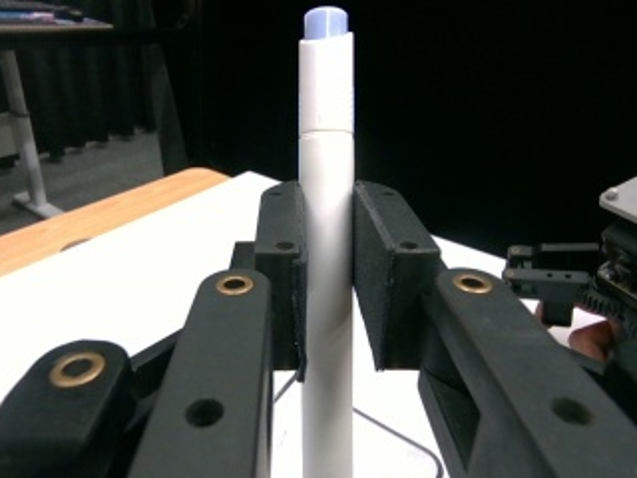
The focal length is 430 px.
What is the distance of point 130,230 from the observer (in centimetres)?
43.7

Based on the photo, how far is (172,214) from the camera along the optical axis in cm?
47.5

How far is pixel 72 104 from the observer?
217.8cm

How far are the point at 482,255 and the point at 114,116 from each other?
2467 mm

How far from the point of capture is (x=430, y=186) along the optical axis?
2.533 ft

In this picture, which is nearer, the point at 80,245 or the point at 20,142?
the point at 80,245

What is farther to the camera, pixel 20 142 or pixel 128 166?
pixel 128 166

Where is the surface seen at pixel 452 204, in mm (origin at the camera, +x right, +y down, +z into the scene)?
(230, -60, 755)

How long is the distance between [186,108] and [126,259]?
107.0 cm

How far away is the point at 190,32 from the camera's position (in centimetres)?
122.4

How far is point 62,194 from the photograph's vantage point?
188.6 centimetres

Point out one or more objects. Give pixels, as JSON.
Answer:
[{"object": "white pen", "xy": [325, 200]}]

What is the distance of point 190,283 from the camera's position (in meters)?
0.37

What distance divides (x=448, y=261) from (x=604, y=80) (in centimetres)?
35.9

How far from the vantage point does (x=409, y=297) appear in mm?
83

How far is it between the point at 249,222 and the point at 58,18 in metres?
1.14

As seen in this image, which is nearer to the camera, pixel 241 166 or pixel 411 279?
pixel 411 279

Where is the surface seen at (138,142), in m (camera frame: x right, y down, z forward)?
(-1.097, -0.588, 2.573)
